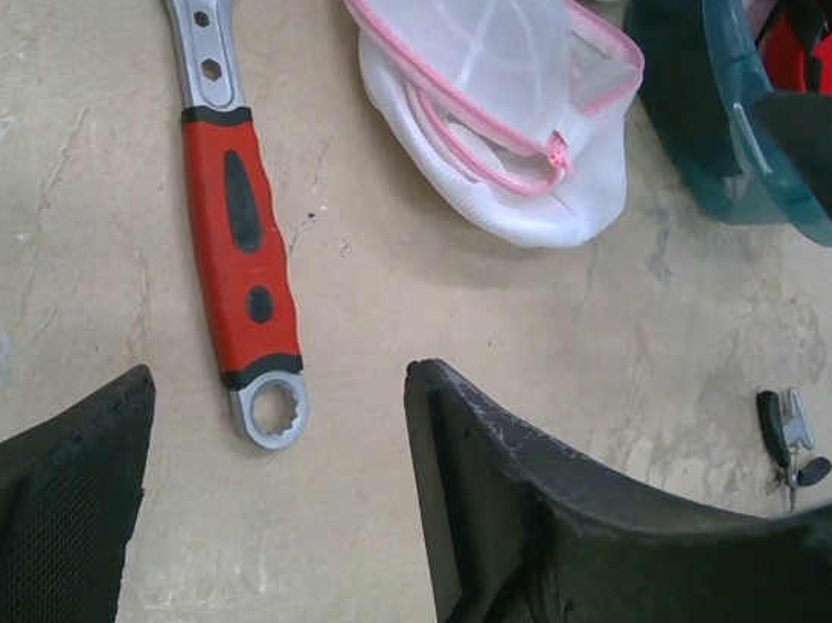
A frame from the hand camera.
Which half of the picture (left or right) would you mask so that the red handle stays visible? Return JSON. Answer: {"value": "right"}
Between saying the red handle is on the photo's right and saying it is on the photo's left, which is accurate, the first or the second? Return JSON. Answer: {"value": "the second"}
